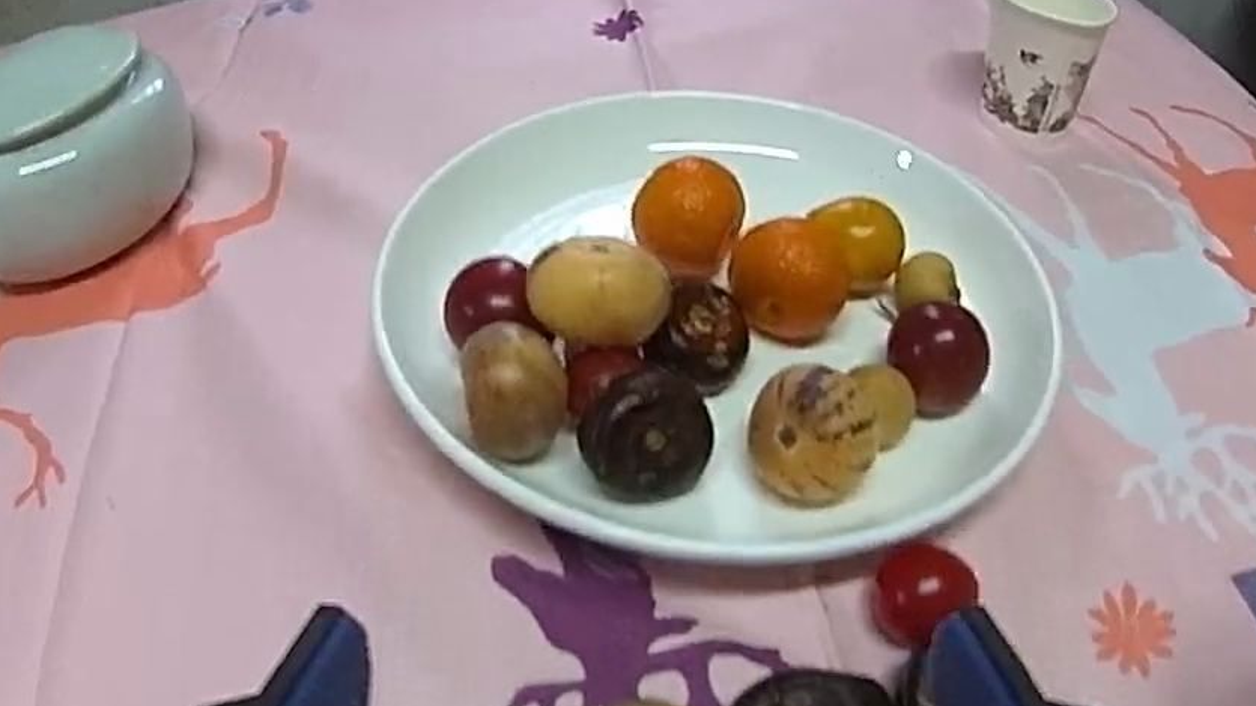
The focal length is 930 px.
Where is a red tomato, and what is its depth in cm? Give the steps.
Pixel: (927, 595)
Edges: (876, 624), (957, 557)
Apparent size = sqrt((957 - 876)**2 + (624 - 557)**2) = 105 px
Physical size ~ 3.1 cm
Distance from the camera = focal length * physical size / apparent size = 930 * 3.1 / 105 = 27.5 cm
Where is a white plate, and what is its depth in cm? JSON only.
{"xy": [769, 155], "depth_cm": 42.0}
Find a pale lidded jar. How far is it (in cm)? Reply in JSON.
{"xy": [62, 163], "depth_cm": 33.4}
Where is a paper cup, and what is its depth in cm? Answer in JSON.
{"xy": [1047, 73], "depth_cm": 43.5}
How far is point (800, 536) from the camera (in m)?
0.280
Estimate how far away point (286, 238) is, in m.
0.383
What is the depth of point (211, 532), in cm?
28.0
